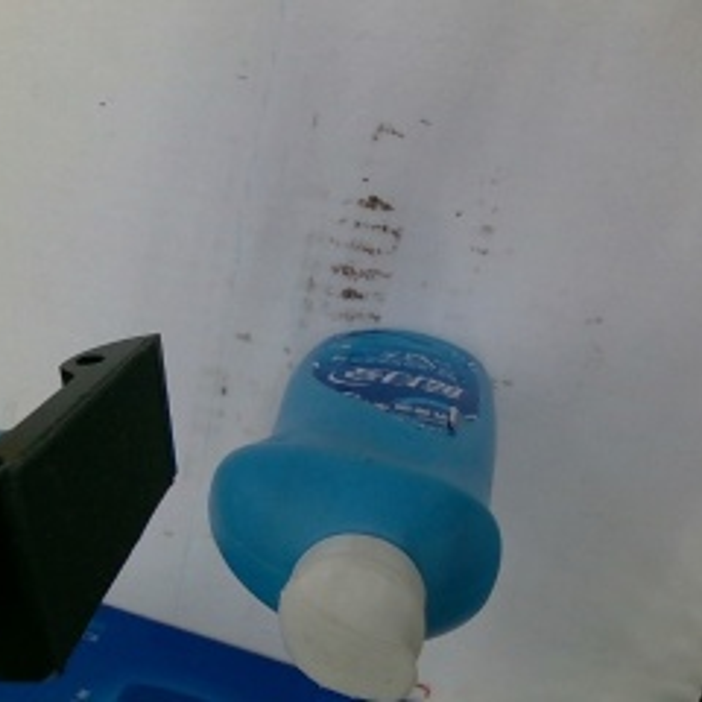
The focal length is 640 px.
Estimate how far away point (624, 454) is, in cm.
32.1
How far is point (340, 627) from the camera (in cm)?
13.0
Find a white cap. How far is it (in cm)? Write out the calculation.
Location: (352, 592)
Edge pixels: (282, 618), (422, 618)
Span in the image = 422 − 282 = 140 px
Real span ≈ 3.0 cm
Distance from the camera = focal length × real span / span in the image = 640 × 3.0 / 140 = 13.7 cm
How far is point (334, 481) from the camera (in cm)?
16.2
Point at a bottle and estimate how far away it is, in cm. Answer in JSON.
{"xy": [352, 525], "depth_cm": 15.4}
